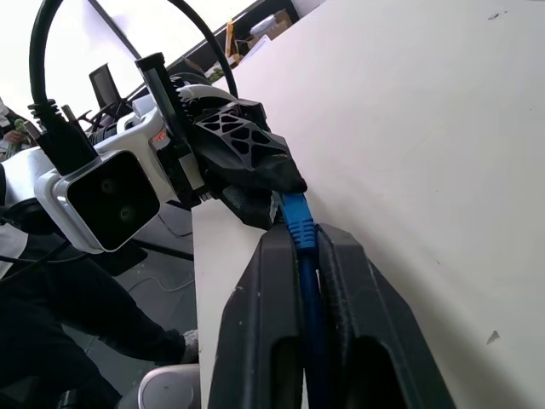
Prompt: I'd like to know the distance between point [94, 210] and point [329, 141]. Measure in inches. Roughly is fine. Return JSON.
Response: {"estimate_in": 8}

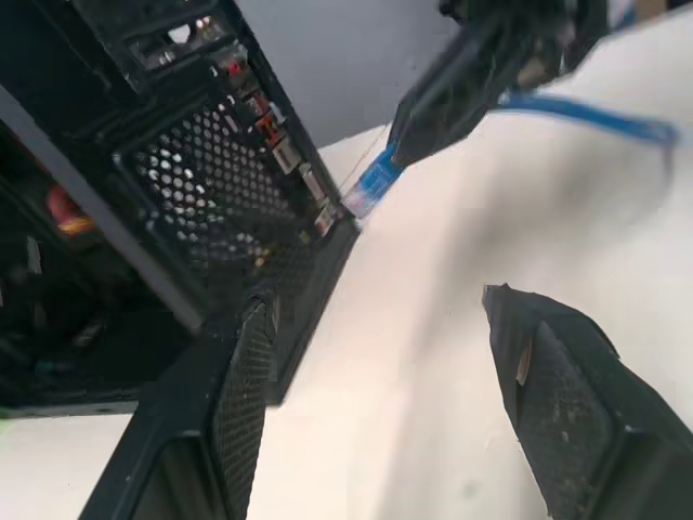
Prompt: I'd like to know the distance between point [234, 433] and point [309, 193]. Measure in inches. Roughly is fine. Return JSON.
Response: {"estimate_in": 11}

